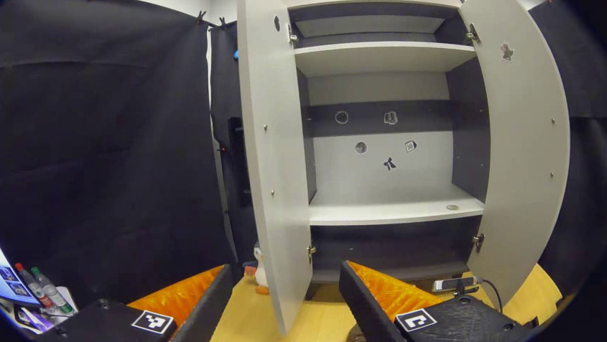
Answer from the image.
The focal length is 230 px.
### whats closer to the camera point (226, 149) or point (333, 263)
Looks like point (333, 263).

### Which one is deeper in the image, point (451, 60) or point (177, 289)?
Point (451, 60) is the more distant one.

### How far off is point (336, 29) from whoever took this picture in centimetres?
60.8 centimetres, roughly.

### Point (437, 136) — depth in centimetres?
Its depth is about 67.6 centimetres.

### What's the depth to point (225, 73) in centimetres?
Around 102.3 centimetres.

